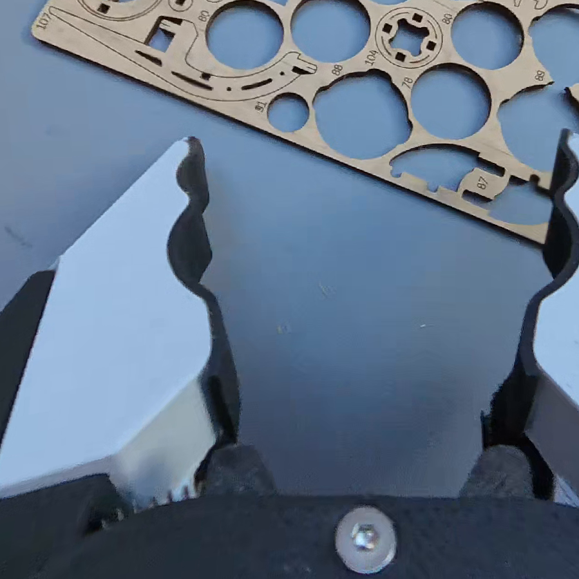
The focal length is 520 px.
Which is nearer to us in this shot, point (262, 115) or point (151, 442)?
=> point (151, 442)
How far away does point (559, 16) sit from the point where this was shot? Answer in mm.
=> 151 millimeters
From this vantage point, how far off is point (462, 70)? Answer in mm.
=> 154 millimeters
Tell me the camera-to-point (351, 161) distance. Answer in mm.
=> 154 millimeters
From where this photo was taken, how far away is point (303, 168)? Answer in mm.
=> 159 millimeters
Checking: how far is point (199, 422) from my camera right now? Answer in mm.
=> 79 millimeters
